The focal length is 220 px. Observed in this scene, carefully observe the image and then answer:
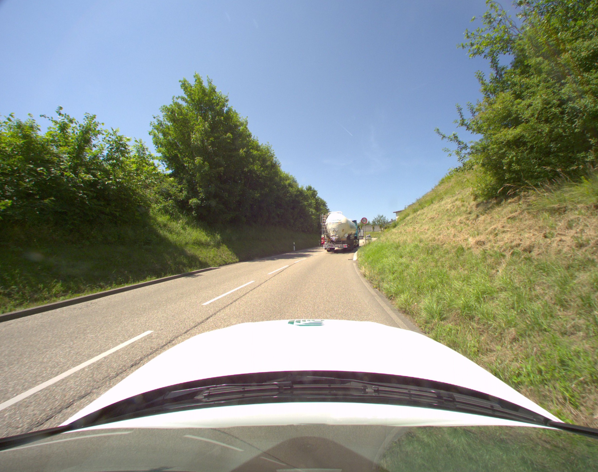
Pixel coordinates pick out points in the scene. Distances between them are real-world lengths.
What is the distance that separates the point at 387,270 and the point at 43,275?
9822mm

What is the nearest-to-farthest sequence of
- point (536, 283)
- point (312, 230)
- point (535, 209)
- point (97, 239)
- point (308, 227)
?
point (536, 283)
point (535, 209)
point (97, 239)
point (308, 227)
point (312, 230)

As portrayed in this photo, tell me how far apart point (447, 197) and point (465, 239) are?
7.77m

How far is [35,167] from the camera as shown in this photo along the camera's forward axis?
297 inches

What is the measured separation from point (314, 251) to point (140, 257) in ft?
55.1

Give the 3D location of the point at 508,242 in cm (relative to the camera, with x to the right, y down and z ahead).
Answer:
(380, 14, 414)

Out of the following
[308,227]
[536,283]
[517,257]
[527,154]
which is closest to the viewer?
[536,283]

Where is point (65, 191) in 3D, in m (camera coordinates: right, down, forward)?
(-8.39, -1.51, 7.89)

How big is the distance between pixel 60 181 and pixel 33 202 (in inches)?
45.9

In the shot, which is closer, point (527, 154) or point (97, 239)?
point (527, 154)

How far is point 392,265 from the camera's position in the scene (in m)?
6.76

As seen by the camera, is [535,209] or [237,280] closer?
[535,209]

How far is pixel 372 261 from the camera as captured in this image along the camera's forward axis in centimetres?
951

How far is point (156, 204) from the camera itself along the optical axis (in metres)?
14.7

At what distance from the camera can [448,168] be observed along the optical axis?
5.71 metres

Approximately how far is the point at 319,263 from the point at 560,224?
34.0ft

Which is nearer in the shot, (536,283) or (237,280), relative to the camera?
(536,283)

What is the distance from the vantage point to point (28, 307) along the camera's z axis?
5.15 meters

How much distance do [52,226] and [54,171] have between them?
184 centimetres

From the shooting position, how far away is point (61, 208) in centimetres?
816

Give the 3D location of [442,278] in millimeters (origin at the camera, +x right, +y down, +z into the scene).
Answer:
(2666, 818, 4282)

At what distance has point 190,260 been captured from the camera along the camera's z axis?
11900 mm

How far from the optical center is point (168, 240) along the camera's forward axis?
40.6ft
